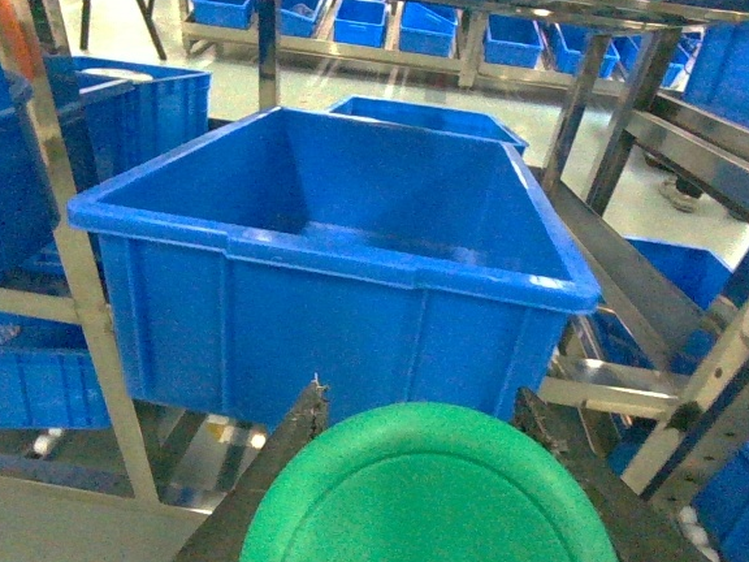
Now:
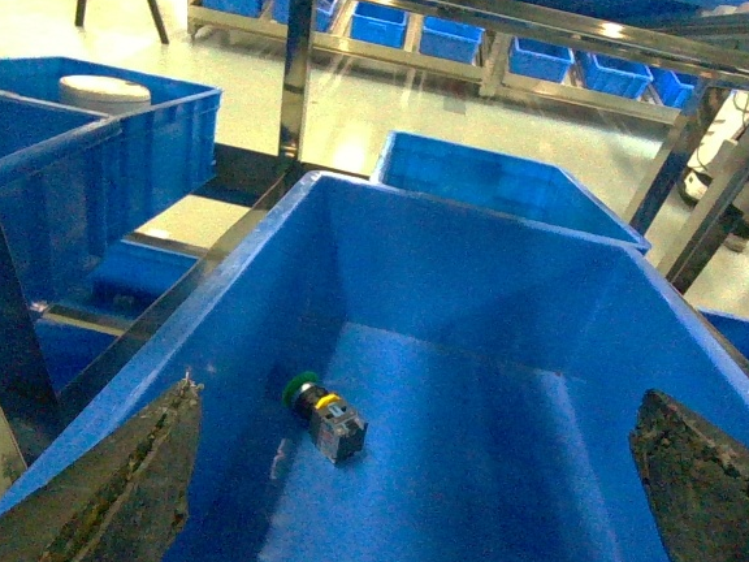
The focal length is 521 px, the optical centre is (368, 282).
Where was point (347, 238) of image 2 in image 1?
[302, 154]
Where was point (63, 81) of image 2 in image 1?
[81, 72]
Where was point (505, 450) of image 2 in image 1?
hidden
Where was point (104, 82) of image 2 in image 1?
[115, 72]
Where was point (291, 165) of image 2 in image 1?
hidden
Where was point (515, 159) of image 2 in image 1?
[453, 111]
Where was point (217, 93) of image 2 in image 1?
[207, 74]
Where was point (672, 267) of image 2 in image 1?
[590, 190]
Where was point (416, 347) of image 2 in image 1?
[361, 234]
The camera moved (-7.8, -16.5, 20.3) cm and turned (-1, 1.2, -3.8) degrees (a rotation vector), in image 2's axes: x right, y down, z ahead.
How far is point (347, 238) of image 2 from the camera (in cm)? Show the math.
In image 1: (302, 154)
Lens distortion: small
With the camera's turn undone = (302, 154) rotated by (1, -1.2, 3.8) degrees = (300, 139)
Shift in y = 139 − 238 = -99 px
Pixels from centre = 139 − 282 = -143 px
Depth = (focal length × move down − pixels from centre × move ahead) ÷ shift = (521 × (-16.5) − (-143) × 20.3) ÷ (-99) = (-8596.5 − (-2902.9)) ÷ (-99) = -5693.6 ÷ (-99) = 57.5 cm
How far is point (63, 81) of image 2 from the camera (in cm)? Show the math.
In image 1: (81, 72)
Lens distortion: small
With the camera's turn undone = (81, 72) rotated by (1, -1.2, 3.8) degrees = (80, 39)
Shift in y = 39 − 81 = -42 px
Pixels from centre = 39 − 282 = -243 px
Depth = (focal length × move down − pixels from centre × move ahead) ÷ shift = (521 × (-16.5) − (-243) × 20.3) ÷ (-42) = (-8596.5 − (-4932.9)) ÷ (-42) = -3663.6 ÷ (-42) = 87.2 cm
